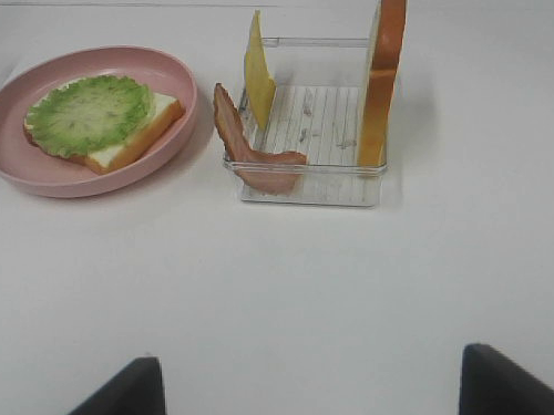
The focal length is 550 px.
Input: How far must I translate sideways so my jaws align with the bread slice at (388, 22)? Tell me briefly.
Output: I'd say 2.8 inches right.
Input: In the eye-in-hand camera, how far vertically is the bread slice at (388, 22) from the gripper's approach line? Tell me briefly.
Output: 3.1 inches up.
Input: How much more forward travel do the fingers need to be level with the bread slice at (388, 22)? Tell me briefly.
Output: 13.6 inches from the fingertips.
